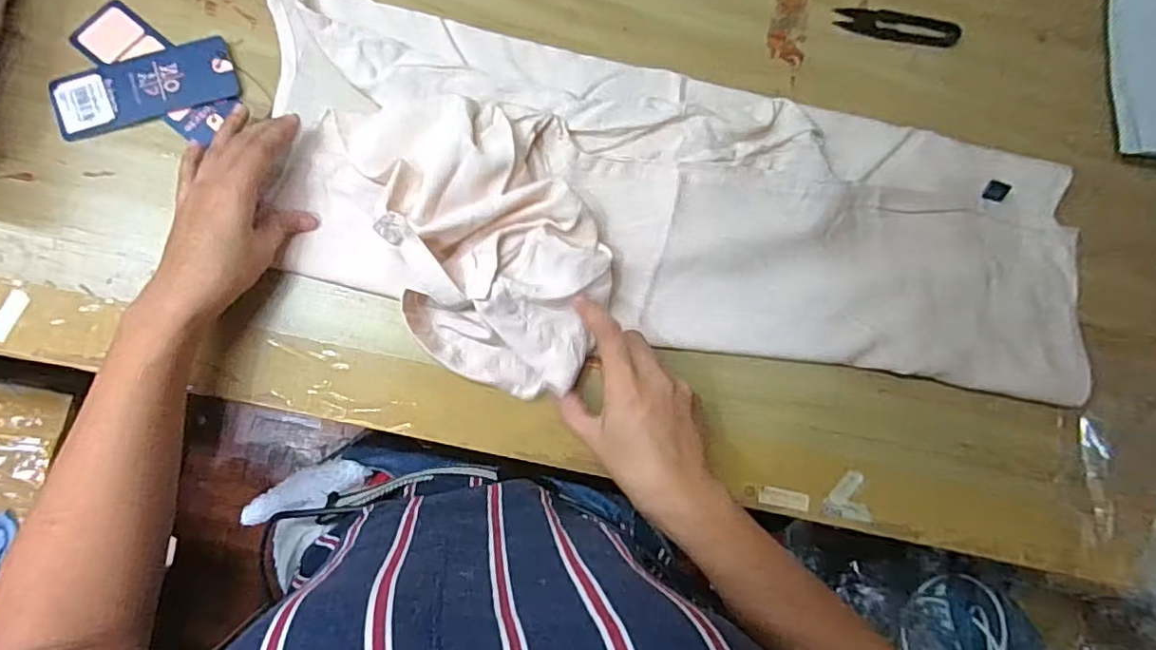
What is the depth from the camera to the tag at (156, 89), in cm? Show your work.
Edge pixels: (53, 112), (234, 64)
True size across the line of sight ≈ 12.7 cm
Apparent size = √((234 − 53)² + (112 − 64)²) = 187 px
Focal length ≈ 600 px
Depth = focal length × true size / apparent size = 600 × 12.7 / 187 = 40.7 cm
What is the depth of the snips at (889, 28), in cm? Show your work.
Edge pixels: (833, 17), (962, 37)
True size across the line of sight ≈ 10.3 cm
Apparent size = √((962 − 833)² + (37 − 17)²) = 131 px
Depth = focal length × true size / apparent size = 600 × 10.3 / 131 = 47.2 cm
